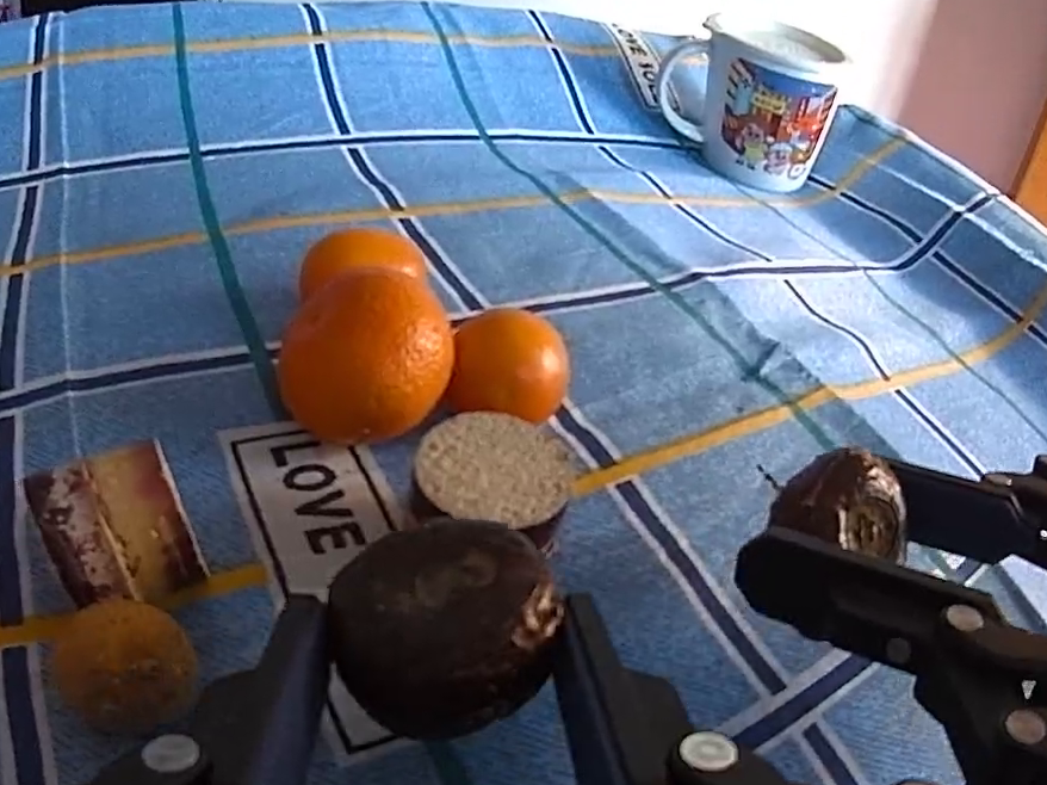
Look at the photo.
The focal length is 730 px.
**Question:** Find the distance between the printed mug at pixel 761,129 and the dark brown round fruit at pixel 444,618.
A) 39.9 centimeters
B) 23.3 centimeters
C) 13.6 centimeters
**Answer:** A)

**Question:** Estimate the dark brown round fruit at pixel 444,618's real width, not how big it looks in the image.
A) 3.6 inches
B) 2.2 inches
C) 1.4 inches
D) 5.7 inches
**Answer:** C)

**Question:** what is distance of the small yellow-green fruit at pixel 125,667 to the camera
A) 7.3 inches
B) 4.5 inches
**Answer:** B)

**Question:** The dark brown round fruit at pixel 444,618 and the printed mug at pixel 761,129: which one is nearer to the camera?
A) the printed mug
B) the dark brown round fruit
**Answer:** B)

